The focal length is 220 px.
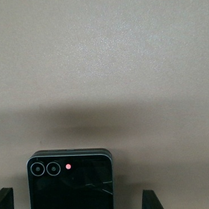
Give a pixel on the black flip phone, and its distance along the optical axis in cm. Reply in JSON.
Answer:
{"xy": [71, 197], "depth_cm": 17.6}

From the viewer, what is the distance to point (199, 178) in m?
0.190

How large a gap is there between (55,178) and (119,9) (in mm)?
145

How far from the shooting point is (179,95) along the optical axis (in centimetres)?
18.4

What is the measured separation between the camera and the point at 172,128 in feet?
0.611

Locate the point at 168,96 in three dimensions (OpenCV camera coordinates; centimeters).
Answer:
(5.3, -0.6, 18.4)

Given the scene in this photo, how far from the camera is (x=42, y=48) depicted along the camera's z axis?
180 millimetres

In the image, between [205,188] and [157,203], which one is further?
[205,188]

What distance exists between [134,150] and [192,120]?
54mm

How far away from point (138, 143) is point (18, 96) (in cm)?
11.0

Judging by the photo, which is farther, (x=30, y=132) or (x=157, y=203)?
(x=30, y=132)

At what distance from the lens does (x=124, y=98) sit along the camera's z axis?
184mm

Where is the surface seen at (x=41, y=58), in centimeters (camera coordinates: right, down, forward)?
(-5.3, -3.8, 18.0)

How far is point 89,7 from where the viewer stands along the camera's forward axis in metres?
0.177

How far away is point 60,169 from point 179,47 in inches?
5.42

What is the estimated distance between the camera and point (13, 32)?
7.01 inches

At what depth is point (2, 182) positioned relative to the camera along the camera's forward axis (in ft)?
0.627
